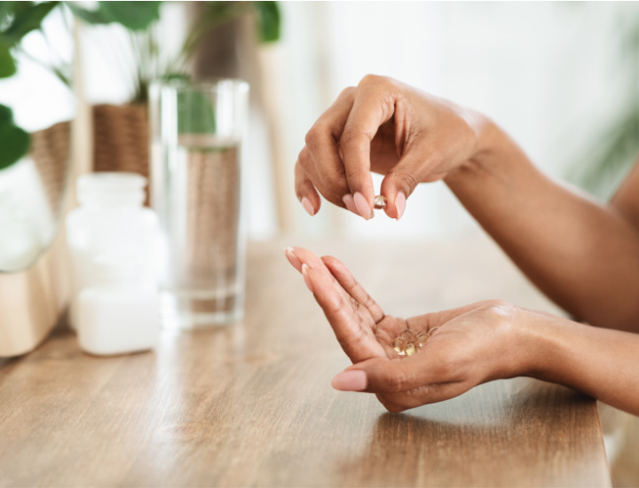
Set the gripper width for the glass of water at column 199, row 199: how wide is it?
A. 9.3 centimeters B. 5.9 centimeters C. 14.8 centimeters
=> B
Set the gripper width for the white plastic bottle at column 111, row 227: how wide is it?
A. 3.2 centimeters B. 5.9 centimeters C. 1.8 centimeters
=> B
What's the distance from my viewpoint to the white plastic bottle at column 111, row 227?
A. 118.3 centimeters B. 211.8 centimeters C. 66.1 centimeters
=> C
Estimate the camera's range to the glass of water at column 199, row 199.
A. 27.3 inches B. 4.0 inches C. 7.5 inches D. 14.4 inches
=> A
